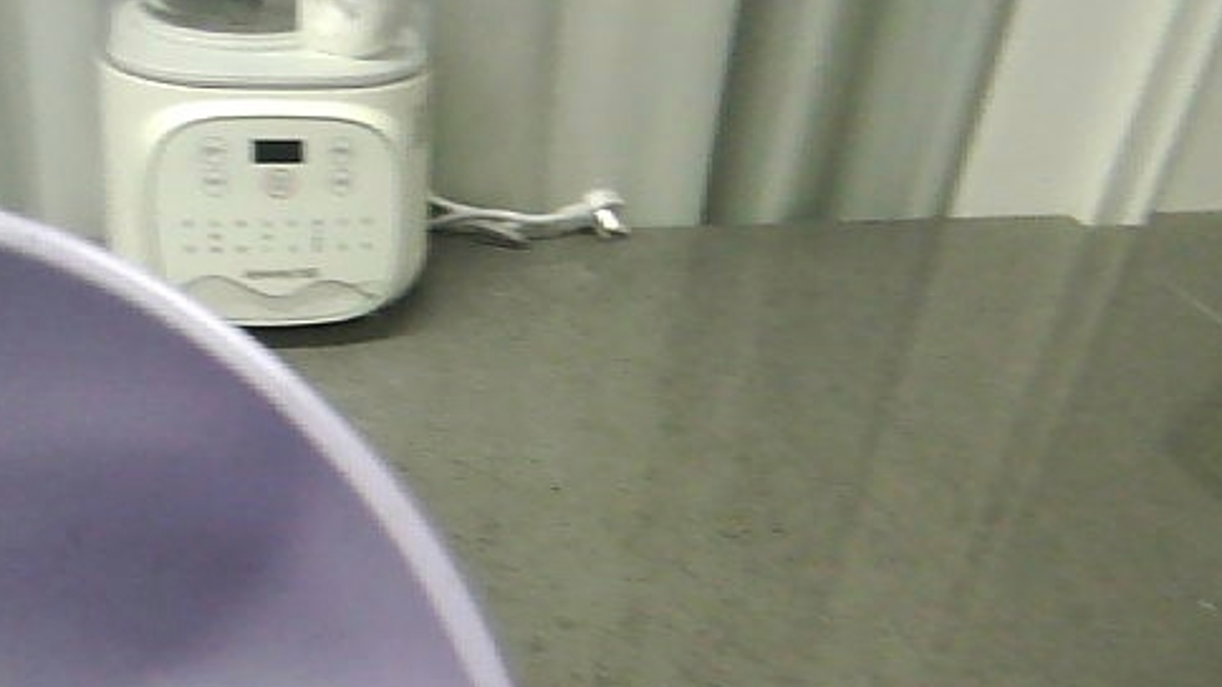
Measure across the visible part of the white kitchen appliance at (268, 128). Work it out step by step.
Real size ≈ 18.9 cm
Endpoints: (102, 128), (425, 128)
Size in pixels = 425 - 102 = 323 px
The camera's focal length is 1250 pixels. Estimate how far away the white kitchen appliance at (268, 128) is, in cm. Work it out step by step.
Distance = focal length * real size / size in pixels = 1250 * 18.9 / 323 = 73.1 cm
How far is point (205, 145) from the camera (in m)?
0.710
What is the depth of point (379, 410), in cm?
75.4
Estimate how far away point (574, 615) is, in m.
0.612
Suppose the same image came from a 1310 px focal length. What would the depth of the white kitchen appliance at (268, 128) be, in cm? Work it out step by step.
Distance = focal length * real size / size in pixels = 1310 * 18.9 / 323 = 76.7 cm
